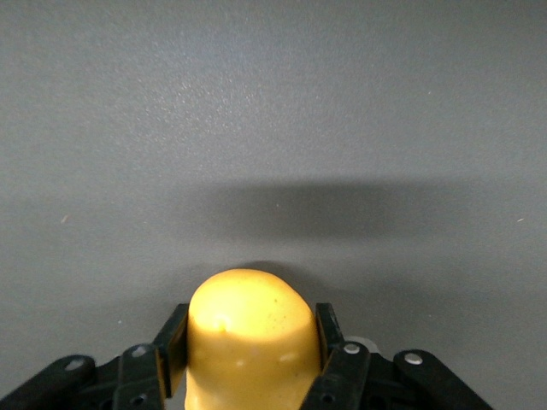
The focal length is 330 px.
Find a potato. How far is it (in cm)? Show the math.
Location: (249, 337)
Endpoints: (187, 339), (318, 339)
Apparent span = 318 − 187 = 131 px
True span ≈ 5.4 cm
Depth = focal length × true span ÷ apparent span = 330 × 5.4 ÷ 131 = 13.6 cm
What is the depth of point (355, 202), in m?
0.163
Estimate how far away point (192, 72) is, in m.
0.154
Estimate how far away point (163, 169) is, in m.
0.161
